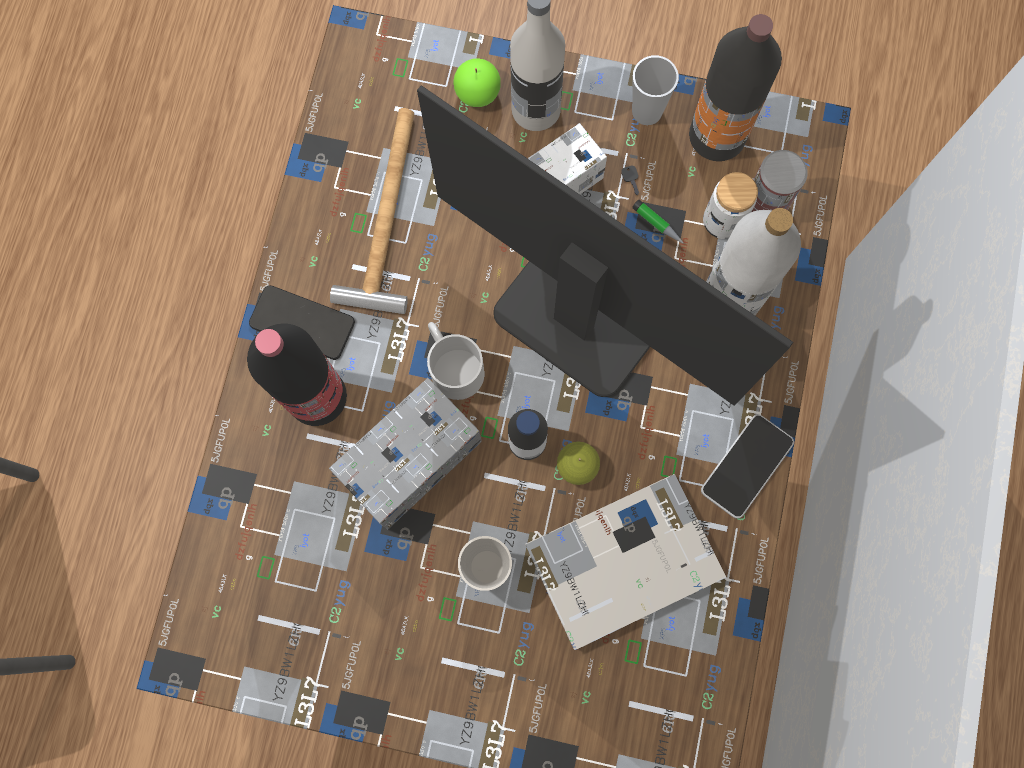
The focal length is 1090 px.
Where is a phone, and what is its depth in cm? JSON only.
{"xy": [306, 316], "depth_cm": 160.3}
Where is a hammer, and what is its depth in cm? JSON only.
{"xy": [382, 231], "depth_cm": 161.3}
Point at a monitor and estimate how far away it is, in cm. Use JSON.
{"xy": [590, 273], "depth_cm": 132.9}
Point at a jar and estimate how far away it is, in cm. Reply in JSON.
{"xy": [729, 204], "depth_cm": 151.8}
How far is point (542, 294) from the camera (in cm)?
160.5
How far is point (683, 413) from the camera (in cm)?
157.4
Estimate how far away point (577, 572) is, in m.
1.505
